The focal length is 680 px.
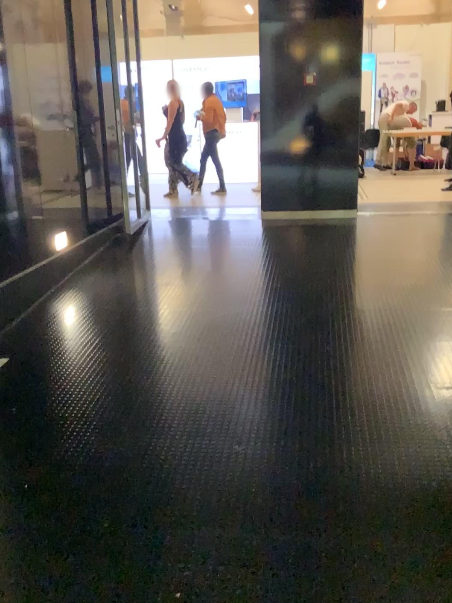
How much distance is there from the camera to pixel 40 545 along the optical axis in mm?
2432

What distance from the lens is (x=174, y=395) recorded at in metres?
3.57

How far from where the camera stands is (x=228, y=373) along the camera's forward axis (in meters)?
3.81

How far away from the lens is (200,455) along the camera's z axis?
2977mm

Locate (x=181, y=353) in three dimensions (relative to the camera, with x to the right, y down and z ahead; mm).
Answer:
(-271, 316, 4121)

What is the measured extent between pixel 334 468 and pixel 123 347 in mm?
1839

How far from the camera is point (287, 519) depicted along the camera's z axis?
2532mm

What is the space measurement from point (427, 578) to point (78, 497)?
1347 millimetres

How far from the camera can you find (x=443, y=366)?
380 centimetres

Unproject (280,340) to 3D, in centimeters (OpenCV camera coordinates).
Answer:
(34, 25, 424)

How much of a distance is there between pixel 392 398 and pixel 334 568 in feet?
4.34

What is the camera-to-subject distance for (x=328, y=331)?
4354mm

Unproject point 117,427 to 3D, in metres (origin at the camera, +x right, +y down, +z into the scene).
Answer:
(-0.52, 0.60, 3.26)

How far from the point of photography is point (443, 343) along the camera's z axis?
4.11 meters

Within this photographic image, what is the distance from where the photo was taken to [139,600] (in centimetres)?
215
